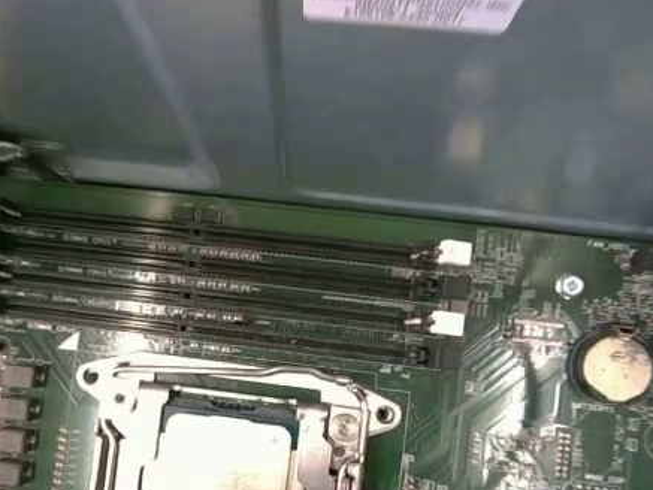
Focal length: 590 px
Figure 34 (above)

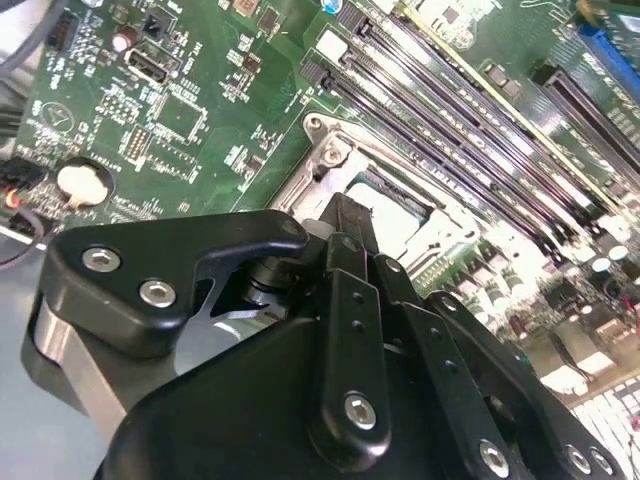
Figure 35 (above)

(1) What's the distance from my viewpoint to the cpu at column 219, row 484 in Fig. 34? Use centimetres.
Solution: 17.8 cm
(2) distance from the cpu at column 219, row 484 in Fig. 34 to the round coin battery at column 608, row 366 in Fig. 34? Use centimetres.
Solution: 12.2 cm
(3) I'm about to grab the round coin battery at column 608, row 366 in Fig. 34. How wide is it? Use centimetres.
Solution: 2.3 cm
